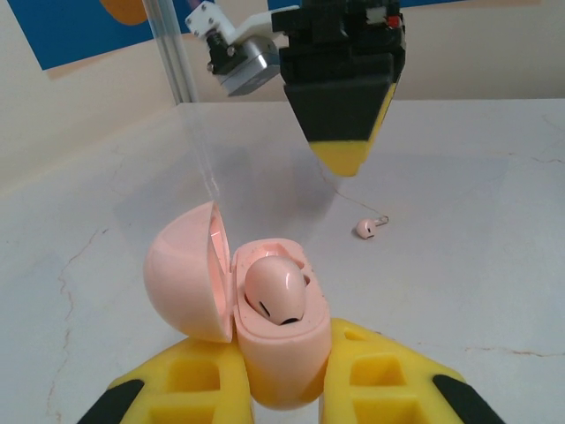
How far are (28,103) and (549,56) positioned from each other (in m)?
0.762

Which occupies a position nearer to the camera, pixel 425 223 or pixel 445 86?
pixel 425 223

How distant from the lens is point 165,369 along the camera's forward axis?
6.5 centimetres

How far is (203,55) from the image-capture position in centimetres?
72.1

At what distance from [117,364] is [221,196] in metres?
0.200

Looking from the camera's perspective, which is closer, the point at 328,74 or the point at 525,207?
the point at 328,74

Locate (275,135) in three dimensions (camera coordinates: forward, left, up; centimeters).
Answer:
(50.3, 1.1, 10.8)

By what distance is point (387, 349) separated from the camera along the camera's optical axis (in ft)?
0.230

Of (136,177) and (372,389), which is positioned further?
(136,177)

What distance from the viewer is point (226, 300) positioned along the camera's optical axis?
0.244 feet

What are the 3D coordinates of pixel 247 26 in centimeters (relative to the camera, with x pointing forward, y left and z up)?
(21.7, 2.2, 11.5)

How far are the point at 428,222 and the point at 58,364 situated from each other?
29.0 centimetres

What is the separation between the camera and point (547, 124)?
406 mm

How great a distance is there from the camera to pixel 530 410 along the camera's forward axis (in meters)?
0.163

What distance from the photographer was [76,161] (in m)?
0.536

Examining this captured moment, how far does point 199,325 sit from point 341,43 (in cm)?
17.0

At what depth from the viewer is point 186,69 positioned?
74.0cm

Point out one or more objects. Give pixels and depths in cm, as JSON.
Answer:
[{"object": "seated pink earbud", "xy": [275, 293], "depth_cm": 6.9}, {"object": "pink case", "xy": [278, 352], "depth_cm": 6.5}]
